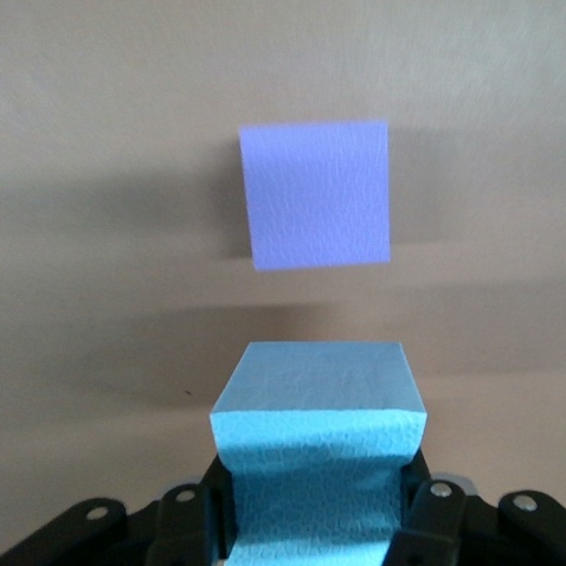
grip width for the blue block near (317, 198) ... 2.2 inches
